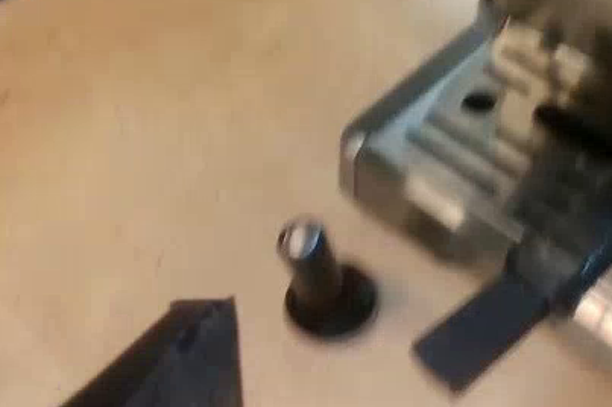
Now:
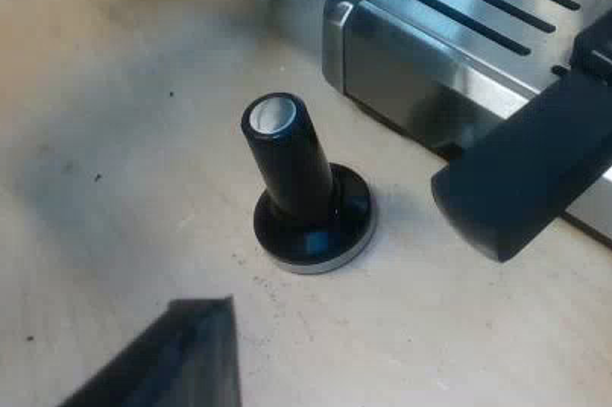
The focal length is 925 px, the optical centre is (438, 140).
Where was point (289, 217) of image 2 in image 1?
[310, 309]
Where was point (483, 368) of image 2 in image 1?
out of view
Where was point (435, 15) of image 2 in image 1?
[426, 158]
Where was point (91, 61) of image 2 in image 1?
[156, 156]
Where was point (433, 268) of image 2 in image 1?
hidden
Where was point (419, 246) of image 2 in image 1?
[410, 329]
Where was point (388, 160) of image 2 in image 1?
[388, 255]
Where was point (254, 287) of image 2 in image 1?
[285, 356]
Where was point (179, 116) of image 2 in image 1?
[227, 208]
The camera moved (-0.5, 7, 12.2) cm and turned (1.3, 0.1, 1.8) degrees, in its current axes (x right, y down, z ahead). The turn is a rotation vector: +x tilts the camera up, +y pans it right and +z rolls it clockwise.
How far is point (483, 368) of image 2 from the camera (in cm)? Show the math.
Same point in image 1: out of view, so can't triangulate
Estimated depth ~ 34.0 cm
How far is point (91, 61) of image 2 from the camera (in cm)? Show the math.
Same point in image 1: (156, 156)
Lens distortion: small
With the camera's turn undone = (156, 156) rotated by (-1.3, -0.1, -1.8) degrees = (155, 186)
Parallax in y = 186 - 61 = 125 px
Pixels from centre = 186 - 140 = 46 px
Depth = (focal length * move down - pixels from centre * move ahead) / parallax = (925 * 7 - 46 * 12.2) / 125 = (6475 - 561.2) / 125 = 5913.8 / 125 = 47.3 cm
